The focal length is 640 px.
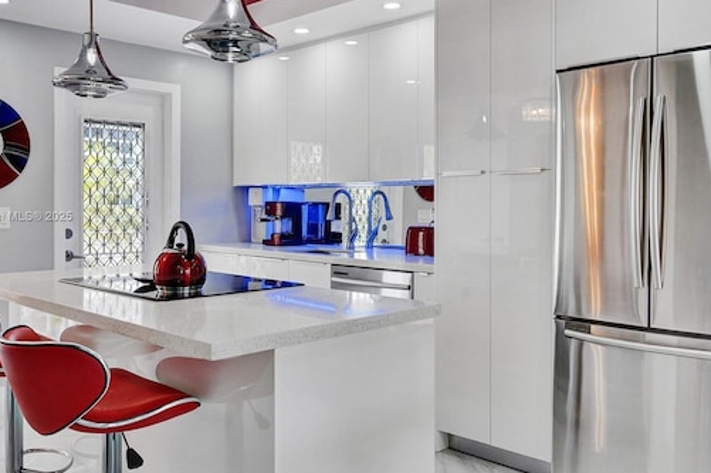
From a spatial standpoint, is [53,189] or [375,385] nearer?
[375,385]

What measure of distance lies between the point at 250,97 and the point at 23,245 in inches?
76.3

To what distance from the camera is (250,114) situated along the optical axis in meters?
4.96

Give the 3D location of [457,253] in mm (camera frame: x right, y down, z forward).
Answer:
(518, 86, 3279)

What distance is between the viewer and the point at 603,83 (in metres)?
2.65

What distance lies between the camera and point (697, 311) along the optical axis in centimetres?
245

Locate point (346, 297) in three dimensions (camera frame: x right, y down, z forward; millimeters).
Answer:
(-31, 222, 2359)

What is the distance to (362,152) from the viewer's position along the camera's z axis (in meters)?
4.12

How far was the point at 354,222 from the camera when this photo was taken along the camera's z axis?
4.57 m

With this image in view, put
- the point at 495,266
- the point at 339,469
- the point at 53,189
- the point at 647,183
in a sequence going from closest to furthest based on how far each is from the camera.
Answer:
the point at 339,469
the point at 647,183
the point at 495,266
the point at 53,189

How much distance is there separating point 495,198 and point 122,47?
2.92 meters

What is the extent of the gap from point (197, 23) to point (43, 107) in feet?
3.79

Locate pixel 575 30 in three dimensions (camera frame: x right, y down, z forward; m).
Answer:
(0.96, -0.90, 2.80)

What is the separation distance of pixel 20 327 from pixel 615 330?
238 centimetres

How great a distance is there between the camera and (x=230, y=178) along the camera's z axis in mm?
5152

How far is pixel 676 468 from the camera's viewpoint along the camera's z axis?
2539 millimetres

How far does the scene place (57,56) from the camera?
4.17 meters

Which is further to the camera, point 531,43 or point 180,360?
point 531,43

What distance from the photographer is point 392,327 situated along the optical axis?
217 centimetres

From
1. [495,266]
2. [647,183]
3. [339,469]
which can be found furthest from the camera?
[495,266]

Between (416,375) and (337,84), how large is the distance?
8.34ft

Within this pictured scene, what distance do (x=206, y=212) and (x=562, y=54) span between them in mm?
3067

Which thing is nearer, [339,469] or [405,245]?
[339,469]
